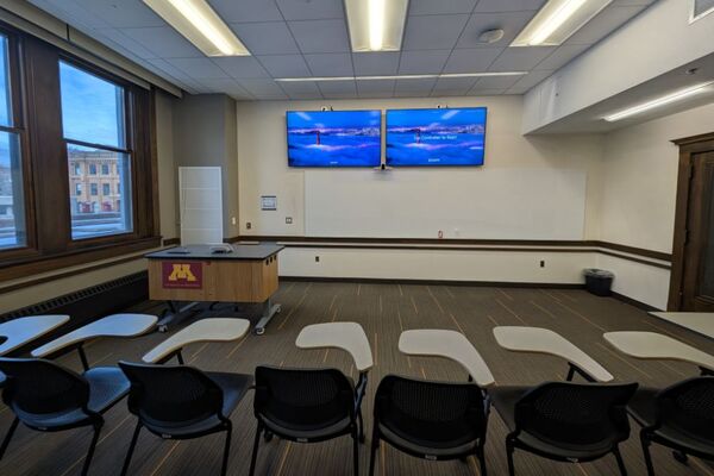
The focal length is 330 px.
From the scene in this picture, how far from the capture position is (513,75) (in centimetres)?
449

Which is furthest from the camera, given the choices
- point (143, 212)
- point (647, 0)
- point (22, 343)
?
point (143, 212)

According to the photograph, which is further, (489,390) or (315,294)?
(315,294)

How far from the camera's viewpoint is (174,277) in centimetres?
382

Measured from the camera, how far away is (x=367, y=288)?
18.1 feet

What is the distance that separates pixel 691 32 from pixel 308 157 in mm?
4583

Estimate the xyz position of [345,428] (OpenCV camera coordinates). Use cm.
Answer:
(-5, 90, 157)

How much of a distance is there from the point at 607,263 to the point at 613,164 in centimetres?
154

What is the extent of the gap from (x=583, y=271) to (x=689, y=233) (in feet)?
5.37

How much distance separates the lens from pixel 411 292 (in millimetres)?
5359

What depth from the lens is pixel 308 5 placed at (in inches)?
115

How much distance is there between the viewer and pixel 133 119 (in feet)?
15.5

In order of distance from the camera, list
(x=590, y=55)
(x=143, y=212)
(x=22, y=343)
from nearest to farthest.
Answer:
1. (x=22, y=343)
2. (x=590, y=55)
3. (x=143, y=212)

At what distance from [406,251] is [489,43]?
10.6 ft

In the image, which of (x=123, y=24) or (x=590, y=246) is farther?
(x=590, y=246)

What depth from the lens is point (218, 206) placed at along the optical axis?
550cm

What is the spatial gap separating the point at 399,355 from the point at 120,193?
4360 mm

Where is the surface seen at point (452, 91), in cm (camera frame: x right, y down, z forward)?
(147, -226, 512)

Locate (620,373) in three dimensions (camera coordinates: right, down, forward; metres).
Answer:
(2.32, 1.19, 2.93)

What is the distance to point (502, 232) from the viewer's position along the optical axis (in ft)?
18.3

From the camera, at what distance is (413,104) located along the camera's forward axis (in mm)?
5492

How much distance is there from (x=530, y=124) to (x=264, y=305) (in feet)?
15.4

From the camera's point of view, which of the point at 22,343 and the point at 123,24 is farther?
the point at 123,24
